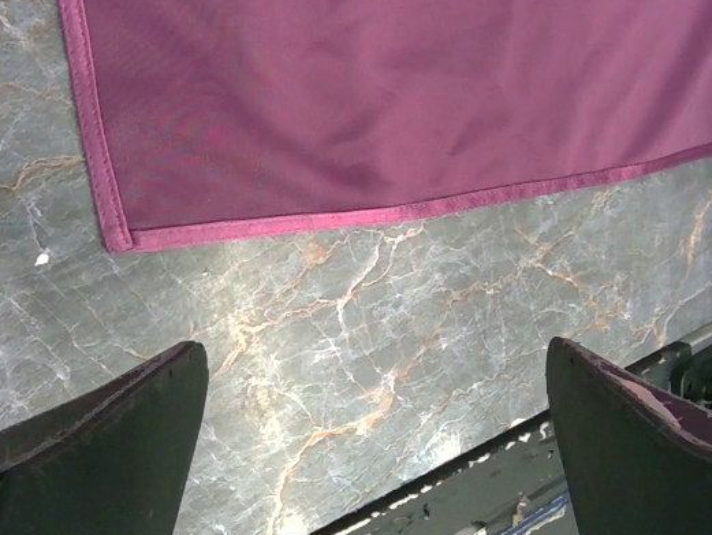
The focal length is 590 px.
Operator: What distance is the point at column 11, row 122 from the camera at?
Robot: approx. 20.2 cm
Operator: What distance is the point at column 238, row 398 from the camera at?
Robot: approx. 25.7 cm
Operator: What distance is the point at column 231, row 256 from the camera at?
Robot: approx. 24.6 cm
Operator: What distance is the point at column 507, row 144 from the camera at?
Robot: approx. 30.7 cm
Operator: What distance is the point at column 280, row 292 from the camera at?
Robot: approx. 25.9 cm
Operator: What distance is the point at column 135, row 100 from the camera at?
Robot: approx. 21.8 cm
